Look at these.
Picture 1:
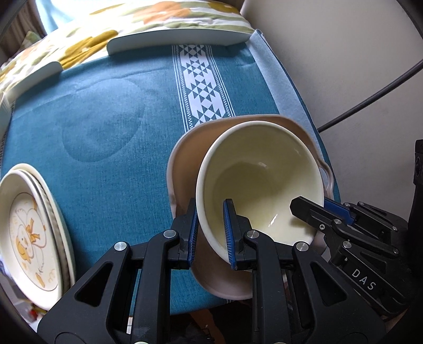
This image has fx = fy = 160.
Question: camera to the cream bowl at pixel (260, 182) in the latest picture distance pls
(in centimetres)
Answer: 14.0 cm

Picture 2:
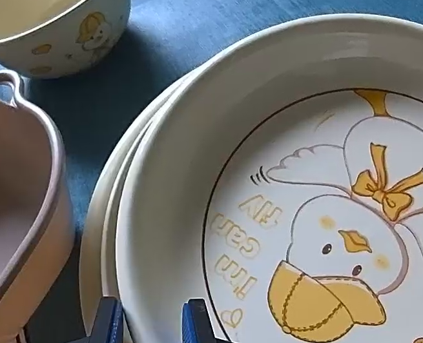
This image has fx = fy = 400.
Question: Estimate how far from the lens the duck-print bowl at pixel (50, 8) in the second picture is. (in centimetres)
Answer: 23.2 cm

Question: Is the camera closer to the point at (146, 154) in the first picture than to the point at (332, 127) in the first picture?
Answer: Yes

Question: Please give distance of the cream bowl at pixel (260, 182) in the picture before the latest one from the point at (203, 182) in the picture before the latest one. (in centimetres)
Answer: 7.4 cm

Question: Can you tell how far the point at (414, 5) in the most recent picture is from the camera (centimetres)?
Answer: 22.0 cm

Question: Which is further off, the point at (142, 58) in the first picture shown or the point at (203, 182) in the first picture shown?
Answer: The point at (142, 58) in the first picture shown

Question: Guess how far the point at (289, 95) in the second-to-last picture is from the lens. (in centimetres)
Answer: 17.7 cm

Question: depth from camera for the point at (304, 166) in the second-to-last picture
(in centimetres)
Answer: 12.0 cm

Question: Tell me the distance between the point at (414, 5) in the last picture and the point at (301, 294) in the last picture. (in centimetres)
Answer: 20.7 cm

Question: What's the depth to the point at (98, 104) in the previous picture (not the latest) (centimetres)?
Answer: 15.7 cm

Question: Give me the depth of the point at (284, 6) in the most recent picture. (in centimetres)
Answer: 22.6 cm

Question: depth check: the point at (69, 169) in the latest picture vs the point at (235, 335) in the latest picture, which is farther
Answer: The point at (69, 169) in the latest picture

